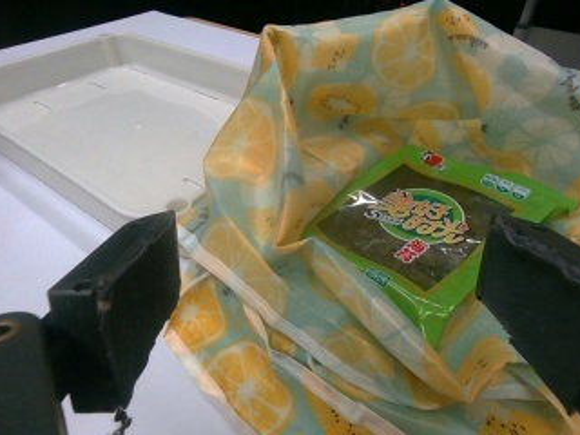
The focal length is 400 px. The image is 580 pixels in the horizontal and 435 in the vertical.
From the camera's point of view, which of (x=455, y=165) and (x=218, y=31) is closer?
(x=455, y=165)

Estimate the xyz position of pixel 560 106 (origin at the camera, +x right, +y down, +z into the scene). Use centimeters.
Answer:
(15.3, -6.3, 22.1)

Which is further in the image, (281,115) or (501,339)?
(281,115)

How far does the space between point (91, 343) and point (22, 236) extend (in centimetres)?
24.9

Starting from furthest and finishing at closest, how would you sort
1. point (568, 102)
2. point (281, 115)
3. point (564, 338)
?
point (568, 102) > point (281, 115) > point (564, 338)

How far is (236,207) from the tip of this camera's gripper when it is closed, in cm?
7.0

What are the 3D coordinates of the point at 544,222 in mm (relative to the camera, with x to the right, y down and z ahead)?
(148, 3, 228)

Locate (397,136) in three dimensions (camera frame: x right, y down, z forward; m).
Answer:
(0.078, -0.059, 0.287)

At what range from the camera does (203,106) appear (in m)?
0.400

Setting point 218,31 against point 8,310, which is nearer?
point 8,310

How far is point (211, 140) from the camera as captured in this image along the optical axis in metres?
0.350

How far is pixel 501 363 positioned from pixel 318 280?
69 mm

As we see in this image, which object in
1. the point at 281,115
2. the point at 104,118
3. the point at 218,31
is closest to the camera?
the point at 281,115

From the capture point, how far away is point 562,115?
22.5cm

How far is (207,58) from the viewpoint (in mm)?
404

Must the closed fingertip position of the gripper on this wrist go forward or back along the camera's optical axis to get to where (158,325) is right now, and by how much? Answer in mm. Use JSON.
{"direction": "back", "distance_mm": 32}

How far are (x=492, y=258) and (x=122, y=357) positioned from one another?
78 millimetres

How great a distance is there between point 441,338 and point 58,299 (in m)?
0.163

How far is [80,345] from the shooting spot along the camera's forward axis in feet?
0.206

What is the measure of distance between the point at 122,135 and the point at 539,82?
12.77 inches

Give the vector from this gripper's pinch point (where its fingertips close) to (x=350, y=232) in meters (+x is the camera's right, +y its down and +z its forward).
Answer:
(0.027, 0.003, 0.120)

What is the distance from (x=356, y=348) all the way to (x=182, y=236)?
9.9 cm

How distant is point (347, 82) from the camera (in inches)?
9.63

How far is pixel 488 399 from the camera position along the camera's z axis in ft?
0.461

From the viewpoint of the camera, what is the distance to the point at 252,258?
15.9 centimetres

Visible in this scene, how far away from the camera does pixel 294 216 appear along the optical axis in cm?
15.3

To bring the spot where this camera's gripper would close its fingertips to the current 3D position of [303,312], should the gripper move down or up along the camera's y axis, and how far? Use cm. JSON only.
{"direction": "down", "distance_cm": 3.0}
